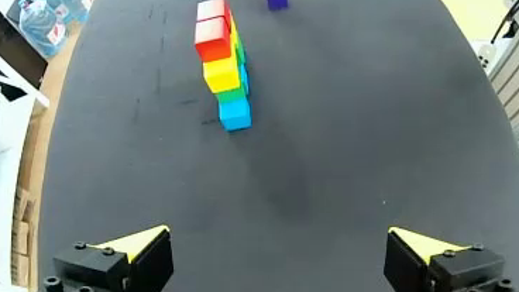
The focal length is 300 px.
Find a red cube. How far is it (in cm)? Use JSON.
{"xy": [212, 33], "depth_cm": 26.9}
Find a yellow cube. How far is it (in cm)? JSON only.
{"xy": [222, 74], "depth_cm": 28.3}
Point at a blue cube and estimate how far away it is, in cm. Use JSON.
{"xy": [237, 110], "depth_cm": 33.0}
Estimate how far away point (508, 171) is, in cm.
27.9
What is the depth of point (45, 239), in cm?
31.0
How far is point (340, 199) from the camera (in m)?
0.30
